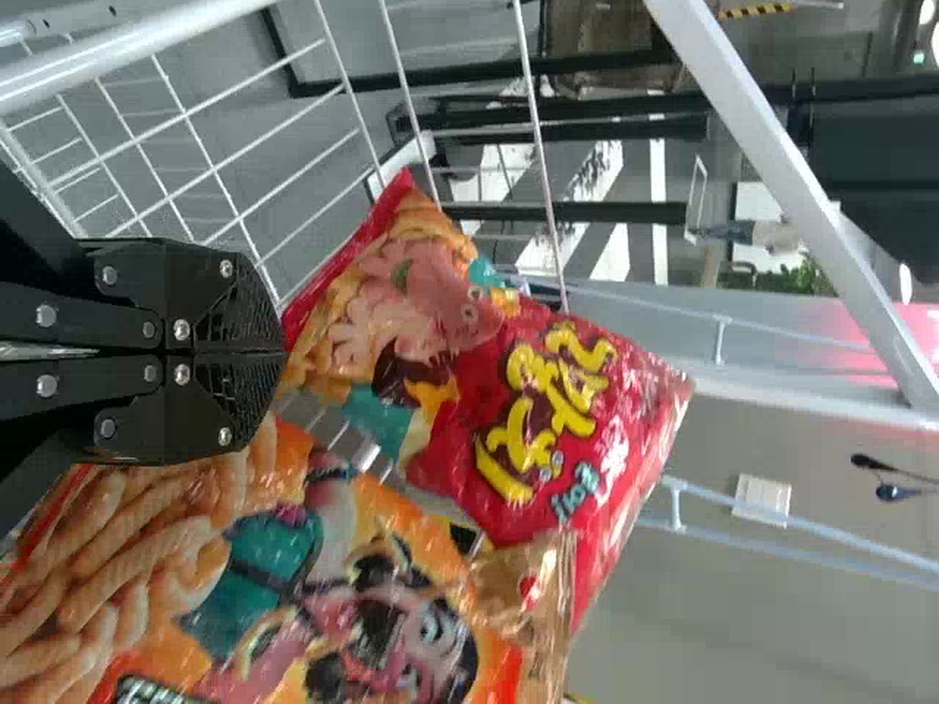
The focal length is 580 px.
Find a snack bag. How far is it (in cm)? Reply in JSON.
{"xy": [517, 409], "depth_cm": 26.8}
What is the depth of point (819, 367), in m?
1.526
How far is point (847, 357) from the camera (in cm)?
150.1
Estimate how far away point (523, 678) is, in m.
0.209
